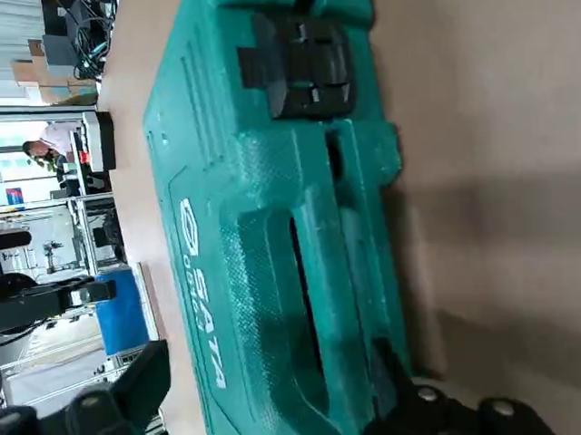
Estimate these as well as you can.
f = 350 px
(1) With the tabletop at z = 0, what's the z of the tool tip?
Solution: 9.0 cm
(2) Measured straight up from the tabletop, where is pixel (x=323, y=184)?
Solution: 5.9 cm
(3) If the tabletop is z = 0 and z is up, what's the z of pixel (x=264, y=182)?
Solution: 8.4 cm
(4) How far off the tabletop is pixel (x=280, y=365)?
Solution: 7.8 cm
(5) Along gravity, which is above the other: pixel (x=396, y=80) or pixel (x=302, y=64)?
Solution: Pixel (x=302, y=64)
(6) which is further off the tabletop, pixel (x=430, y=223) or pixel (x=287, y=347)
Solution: Pixel (x=287, y=347)
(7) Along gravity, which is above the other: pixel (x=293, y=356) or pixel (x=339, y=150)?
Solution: Pixel (x=293, y=356)
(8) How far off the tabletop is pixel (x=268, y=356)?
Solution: 8.2 cm
